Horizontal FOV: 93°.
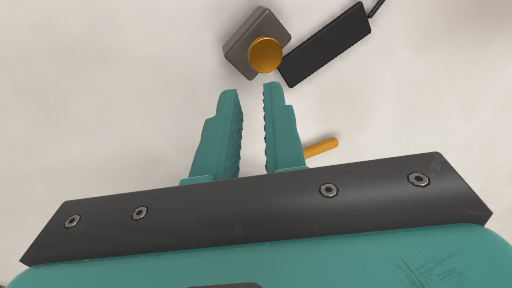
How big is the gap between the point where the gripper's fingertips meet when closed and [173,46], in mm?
523

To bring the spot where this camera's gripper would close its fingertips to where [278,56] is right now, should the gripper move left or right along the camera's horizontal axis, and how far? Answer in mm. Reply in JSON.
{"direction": "right", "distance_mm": 47}

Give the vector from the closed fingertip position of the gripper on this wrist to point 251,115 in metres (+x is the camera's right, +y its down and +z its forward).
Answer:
(-0.012, -0.059, 0.580)

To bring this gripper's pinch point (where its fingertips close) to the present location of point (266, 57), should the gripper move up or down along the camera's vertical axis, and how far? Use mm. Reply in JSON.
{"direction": "up", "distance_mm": 144}

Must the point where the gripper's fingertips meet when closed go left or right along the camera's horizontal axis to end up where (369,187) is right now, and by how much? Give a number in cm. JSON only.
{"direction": "right", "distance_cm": 2.9}

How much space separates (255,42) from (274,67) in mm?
63

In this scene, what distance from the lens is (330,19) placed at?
24.42 inches

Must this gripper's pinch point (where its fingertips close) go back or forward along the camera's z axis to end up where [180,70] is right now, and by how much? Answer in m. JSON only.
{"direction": "forward", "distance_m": 0.471}

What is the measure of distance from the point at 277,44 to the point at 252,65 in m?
0.062

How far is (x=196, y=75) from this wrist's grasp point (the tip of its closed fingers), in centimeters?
53.1

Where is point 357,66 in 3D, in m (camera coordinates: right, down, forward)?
(0.296, -0.226, 0.706)

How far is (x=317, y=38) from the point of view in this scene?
0.623 metres

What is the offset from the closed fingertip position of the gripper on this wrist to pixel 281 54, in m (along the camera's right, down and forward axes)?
(0.053, -0.151, 0.332)

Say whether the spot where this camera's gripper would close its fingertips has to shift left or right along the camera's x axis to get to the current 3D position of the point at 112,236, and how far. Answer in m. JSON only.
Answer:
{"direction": "left", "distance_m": 0.035}

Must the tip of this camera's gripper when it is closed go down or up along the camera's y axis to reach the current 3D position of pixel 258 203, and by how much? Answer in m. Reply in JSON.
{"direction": "down", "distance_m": 0.042}

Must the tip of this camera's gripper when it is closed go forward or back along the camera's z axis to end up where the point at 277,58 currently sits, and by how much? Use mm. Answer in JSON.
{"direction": "forward", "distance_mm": 335}

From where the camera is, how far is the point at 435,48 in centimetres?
72.1

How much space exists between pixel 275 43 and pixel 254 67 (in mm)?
60

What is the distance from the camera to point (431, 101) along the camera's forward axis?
82.9cm

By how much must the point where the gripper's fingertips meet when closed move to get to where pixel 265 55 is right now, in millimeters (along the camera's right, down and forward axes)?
(21, -147, 327)
